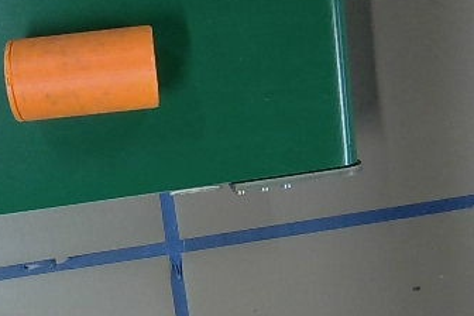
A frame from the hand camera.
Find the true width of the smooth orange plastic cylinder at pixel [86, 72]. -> About 0.046 metres.
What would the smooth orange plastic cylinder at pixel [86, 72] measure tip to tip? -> About 0.081 metres.
